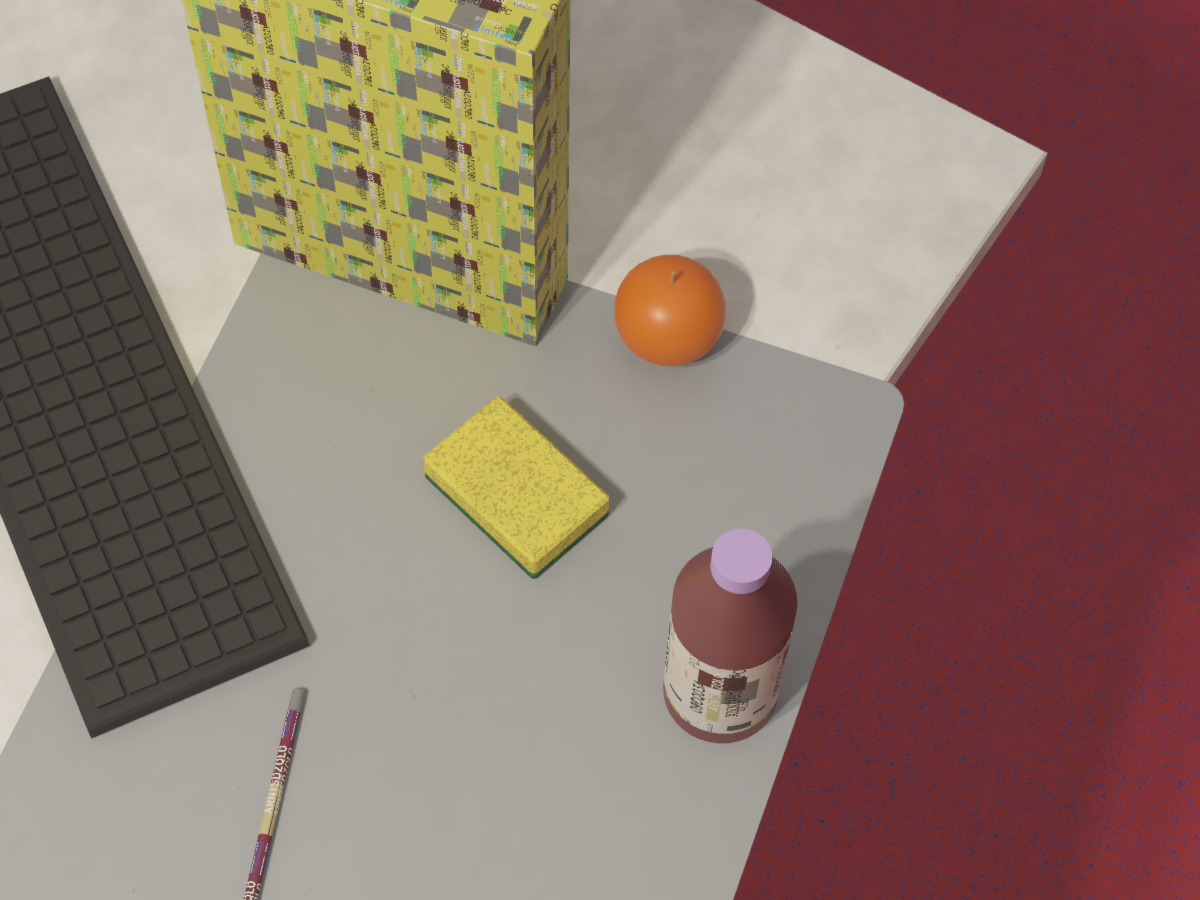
### Which is more close to camera, the spot at pixel column 749, row 584 or the spot at pixel column 523, row 421?
the spot at pixel column 749, row 584

### Which is more close to camera, the bottle near column 728, row 638 or the spot at pixel column 588, row 56?
the bottle near column 728, row 638

### Which is more close to camera, the spot at pixel column 580, row 24 or the spot at pixel column 509, row 205?
the spot at pixel column 509, row 205

### Which is more close to camera, the spot at pixel column 944, row 710 or the keyboard near column 114, row 452?
the keyboard near column 114, row 452

### how far is it the keyboard near column 114, row 452 to the sponge near column 516, row 487
~0.24 meters

### Estimate the distance that separates the spot at pixel column 749, row 584 and the bottle near column 728, row 638.
~0.04 meters

### need distance the spot at pixel column 588, row 56 to the spot at pixel column 532, row 508
~0.35 meters

